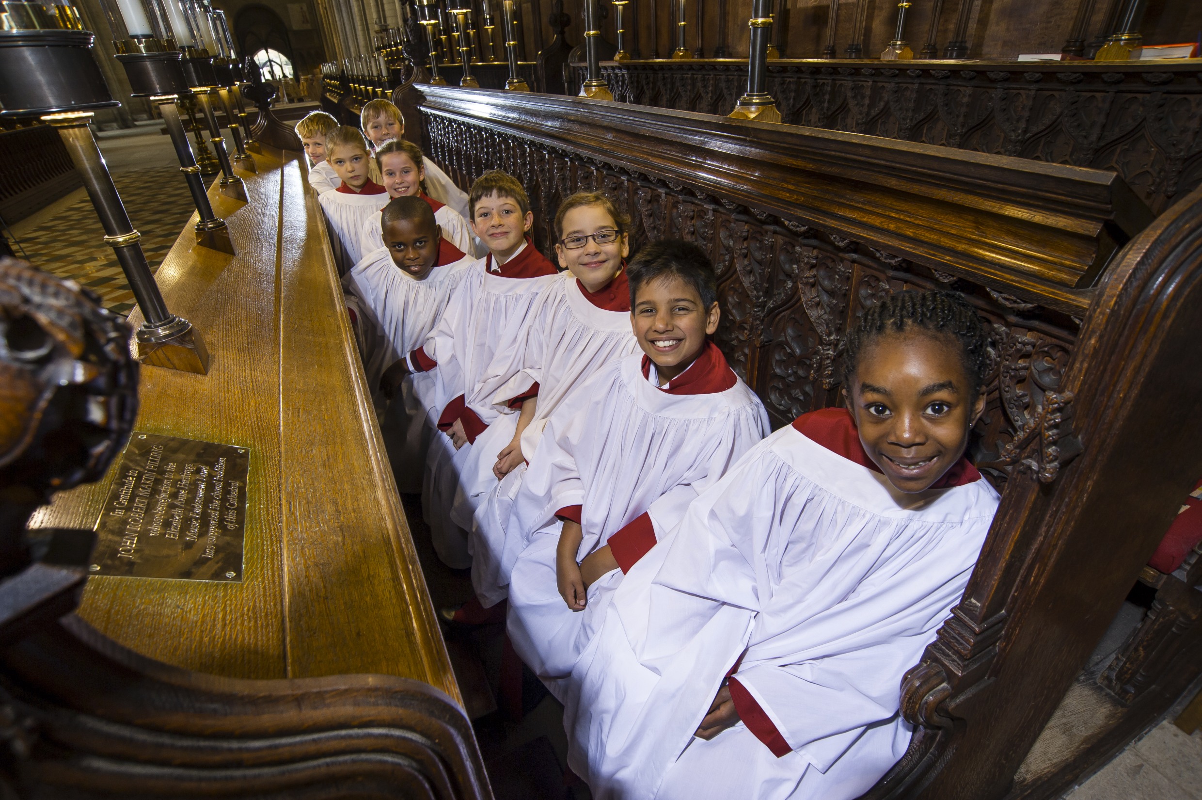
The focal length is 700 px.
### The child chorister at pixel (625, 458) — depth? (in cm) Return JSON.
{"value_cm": 116.7}

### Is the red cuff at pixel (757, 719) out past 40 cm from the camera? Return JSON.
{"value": true}

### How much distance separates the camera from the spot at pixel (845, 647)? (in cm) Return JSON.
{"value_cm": 83.8}

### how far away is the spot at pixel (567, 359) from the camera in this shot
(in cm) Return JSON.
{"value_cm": 145.6}

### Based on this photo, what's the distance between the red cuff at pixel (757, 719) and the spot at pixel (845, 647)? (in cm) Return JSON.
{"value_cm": 13.7}

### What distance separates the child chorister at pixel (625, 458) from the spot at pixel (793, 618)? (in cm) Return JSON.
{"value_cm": 39.0}

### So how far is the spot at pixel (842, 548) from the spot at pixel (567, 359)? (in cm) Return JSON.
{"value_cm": 75.6}

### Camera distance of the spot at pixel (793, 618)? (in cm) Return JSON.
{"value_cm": 88.5}

